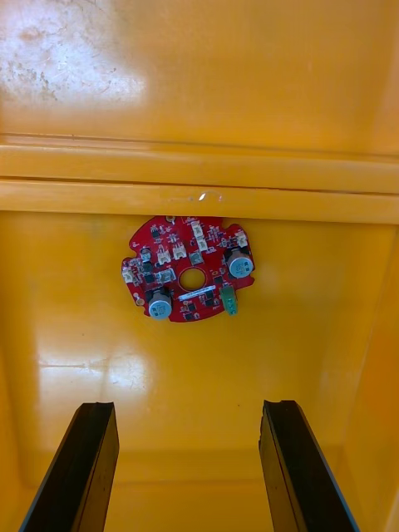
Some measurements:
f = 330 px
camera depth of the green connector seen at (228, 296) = 24 cm
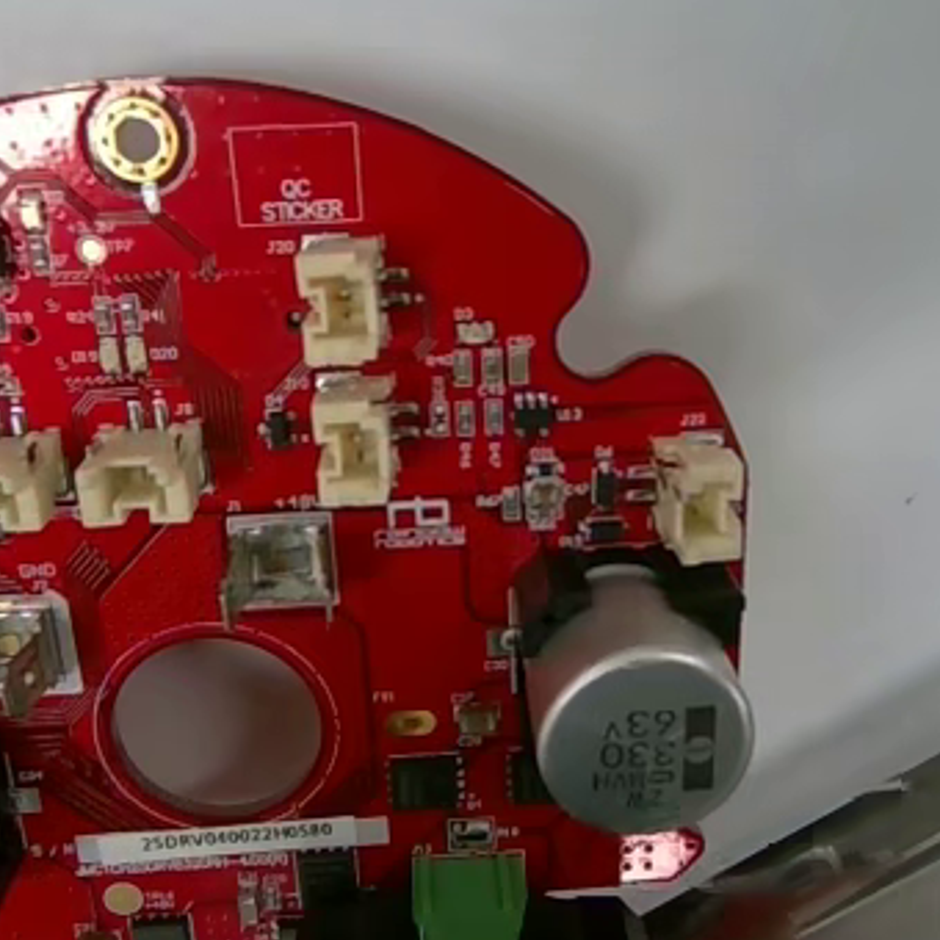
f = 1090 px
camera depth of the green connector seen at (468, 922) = 10 cm
